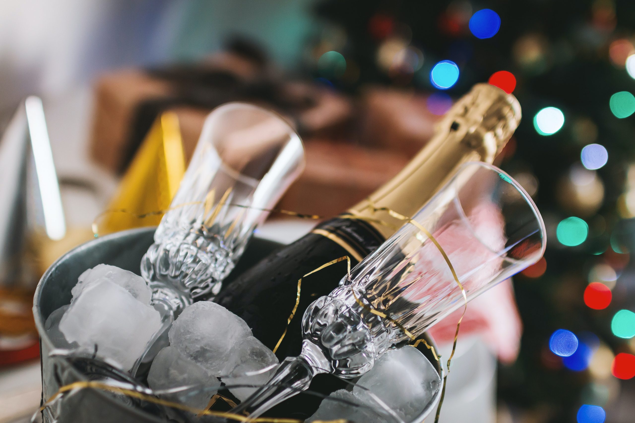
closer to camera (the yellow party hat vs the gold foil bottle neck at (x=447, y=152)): the gold foil bottle neck
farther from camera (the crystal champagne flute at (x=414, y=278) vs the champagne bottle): the champagne bottle
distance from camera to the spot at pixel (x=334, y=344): 0.267m
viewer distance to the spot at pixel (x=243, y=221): 0.337m
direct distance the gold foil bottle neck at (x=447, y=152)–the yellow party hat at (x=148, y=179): 0.229m
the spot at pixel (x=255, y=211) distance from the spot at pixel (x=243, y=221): 0.010m
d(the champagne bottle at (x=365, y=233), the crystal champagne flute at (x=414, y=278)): 0.123m
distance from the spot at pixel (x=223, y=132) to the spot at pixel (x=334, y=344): 0.149m
